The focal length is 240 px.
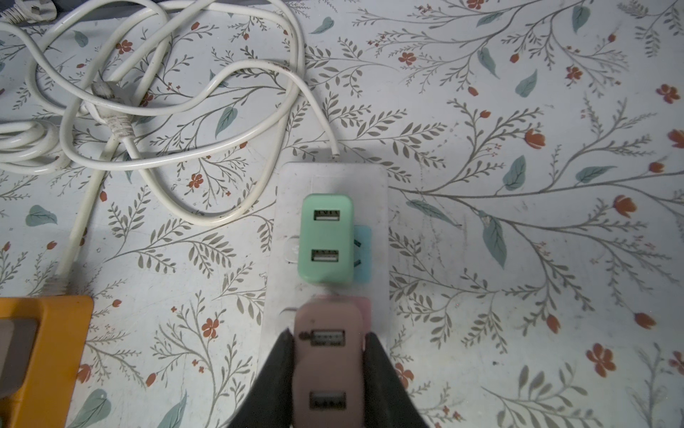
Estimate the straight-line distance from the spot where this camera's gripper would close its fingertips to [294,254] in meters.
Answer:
0.07

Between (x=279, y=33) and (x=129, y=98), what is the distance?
155 mm

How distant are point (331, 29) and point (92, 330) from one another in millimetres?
323

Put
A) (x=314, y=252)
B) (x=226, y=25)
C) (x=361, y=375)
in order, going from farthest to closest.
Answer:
(x=226, y=25) > (x=314, y=252) > (x=361, y=375)

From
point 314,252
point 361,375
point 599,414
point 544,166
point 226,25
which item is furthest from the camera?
point 226,25

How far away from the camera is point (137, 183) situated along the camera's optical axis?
8.43 inches

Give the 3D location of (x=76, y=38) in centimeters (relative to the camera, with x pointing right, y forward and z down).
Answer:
(-28.5, 26.9, -17.9)

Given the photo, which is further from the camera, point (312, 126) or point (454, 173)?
point (312, 126)

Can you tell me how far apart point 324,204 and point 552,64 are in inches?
9.97

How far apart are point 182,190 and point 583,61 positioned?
36.8 centimetres

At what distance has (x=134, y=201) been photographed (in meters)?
0.21

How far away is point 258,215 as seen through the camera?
0.649 feet

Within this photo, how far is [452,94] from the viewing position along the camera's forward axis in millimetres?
213

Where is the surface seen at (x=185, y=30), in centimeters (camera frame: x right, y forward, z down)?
(-15.6, 25.9, -18.0)

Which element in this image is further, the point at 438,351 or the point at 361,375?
the point at 438,351

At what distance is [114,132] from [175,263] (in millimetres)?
116

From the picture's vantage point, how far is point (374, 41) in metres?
0.24

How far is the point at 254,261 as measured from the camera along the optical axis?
18.8 centimetres

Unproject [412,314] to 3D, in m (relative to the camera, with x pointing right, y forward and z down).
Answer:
(0.058, 0.170, 0.070)

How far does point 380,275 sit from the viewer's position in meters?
0.15

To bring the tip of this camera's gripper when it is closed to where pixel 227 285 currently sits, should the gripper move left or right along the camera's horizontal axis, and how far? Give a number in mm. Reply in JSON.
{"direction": "left", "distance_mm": 77}

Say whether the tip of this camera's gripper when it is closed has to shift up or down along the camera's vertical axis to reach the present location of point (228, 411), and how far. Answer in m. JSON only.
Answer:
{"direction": "down", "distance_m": 0.078}

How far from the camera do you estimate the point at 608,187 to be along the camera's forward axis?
7.16 inches

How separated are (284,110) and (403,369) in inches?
8.16

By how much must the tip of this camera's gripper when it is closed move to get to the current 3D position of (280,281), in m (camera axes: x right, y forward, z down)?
(-0.031, 0.059, -0.007)

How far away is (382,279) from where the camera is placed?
0.15 metres

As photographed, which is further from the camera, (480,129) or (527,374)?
(480,129)
